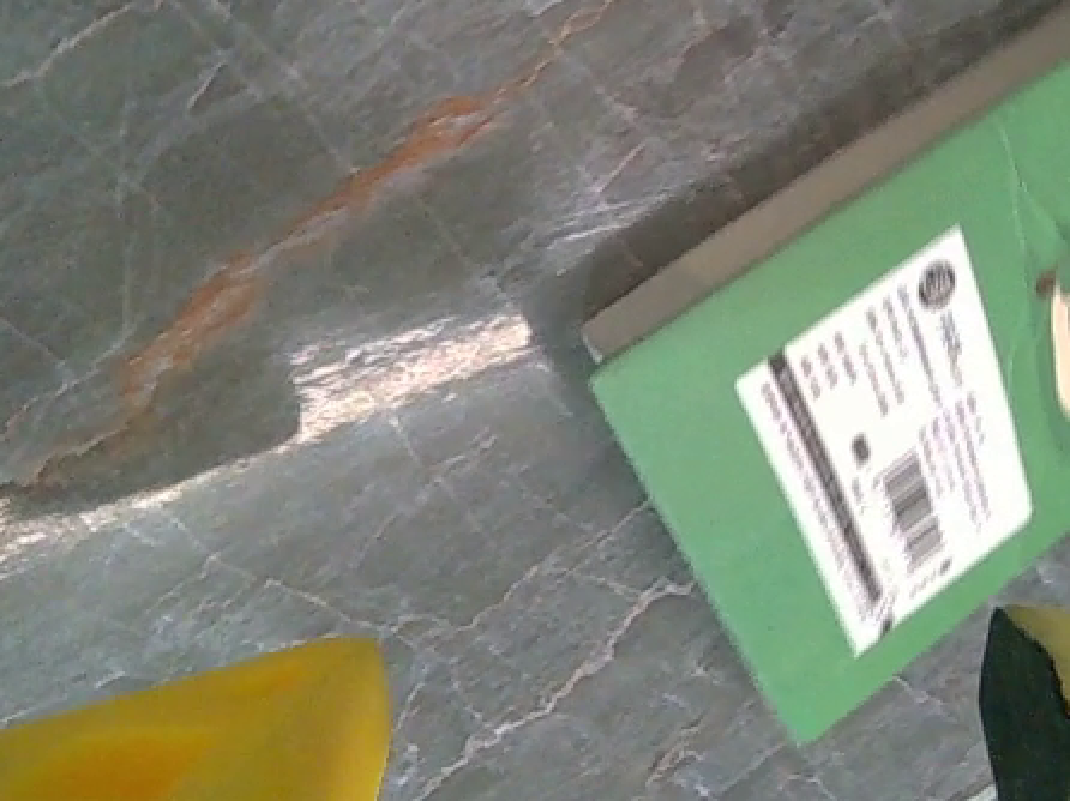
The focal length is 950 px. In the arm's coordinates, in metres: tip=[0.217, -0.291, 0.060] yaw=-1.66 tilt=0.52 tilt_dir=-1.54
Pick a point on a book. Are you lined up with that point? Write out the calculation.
Book: pixel (994, 382)
Spot straight below the gripper: (514, 445)
Offset right in the picture ≈ 0.074 m
Offset up in the picture ≈ -0.002 m
Picture right, in the arm's axes = (cos(yaw), sin(yaw)) = (cos(-1.66), sin(-1.66)) = (-0.089, -0.996)
Picture up, in the arm's axes = (-sin(yaw), cos(yaw)) = (0.996, -0.089)
Move = offset right × picture right + offset up × picture up = 0.074 × (-0.089, -0.996) + (-0.002) × (0.996, -0.089) = (-0.009, -0.074) m
Goal = tip + move = (0.217, -0.291) + (-0.009, -0.074) = (0.208, -0.365) m
Length of the move = √((-0.009)² + (-0.074)²) = 0.075 m
Lined up (within 0.02 m)? 0.075 ≥ 0.02, so no
